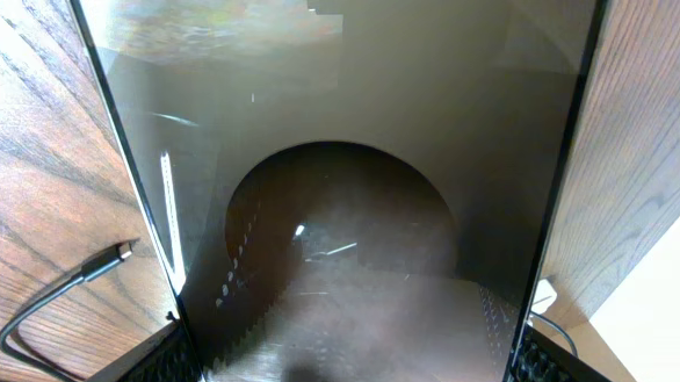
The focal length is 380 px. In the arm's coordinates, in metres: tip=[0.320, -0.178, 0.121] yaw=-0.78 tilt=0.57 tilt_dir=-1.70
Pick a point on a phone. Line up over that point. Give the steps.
Phone: pixel (356, 199)
Going straight down, the gripper lands at: (355, 342)
Gap right in the picture ≈ 0.006 m
Gap up in the picture ≈ 0.038 m
Picture right, in the arm's axes = (cos(yaw), sin(yaw)) = (cos(-0.78), sin(-0.78)) = (0.711, -0.703)
Picture up, in the arm's axes = (-sin(yaw), cos(yaw)) = (0.703, 0.711)
Move = gap right × picture right + gap up × picture up = 0.006 × (0.711, -0.703) + 0.038 × (0.703, 0.711) = (0.031, 0.023) m
New position = tip + move = (0.320, -0.178) + (0.031, 0.023) = (0.351, -0.155) m
Distance to move = √(0.031² + 0.023²) = 0.039 m
Lined up before moving (within 0.02 m)? 0.039 ≥ 0.02, so no
